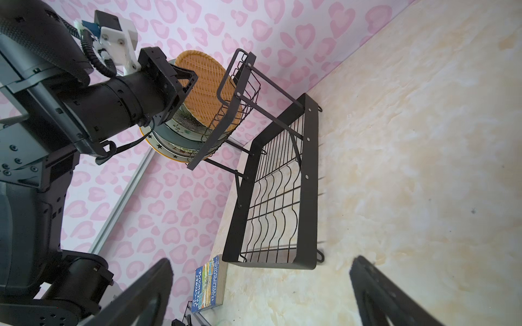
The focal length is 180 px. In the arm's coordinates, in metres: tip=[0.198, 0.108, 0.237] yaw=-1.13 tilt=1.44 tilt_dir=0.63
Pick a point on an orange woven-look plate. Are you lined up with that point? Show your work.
Orange woven-look plate: at (202, 102)
Spot straight below the gripper: (448, 325)
Offset right in the image ≈ -0.124 m
Offset up in the image ≈ 0.356 m
Image right, in the arm's axes = (cos(yaw), sin(yaw)) = (cos(-1.13), sin(-1.13)) = (0.427, -0.904)
Image up, in the arm's axes = (-sin(yaw), cos(yaw)) = (0.904, 0.427)
Move = offset right * image right + offset up * image up = -0.124 * (0.427, -0.904) + 0.356 * (0.904, 0.427) = (0.269, 0.264) m
New position = tip + move = (0.198, 0.108) + (0.269, 0.264) = (0.467, 0.372) m
Length of the move = sqrt(0.269^2 + 0.264^2) = 0.377 m
Lined up (within 0.02 m)? 0.377 >= 0.02, so no
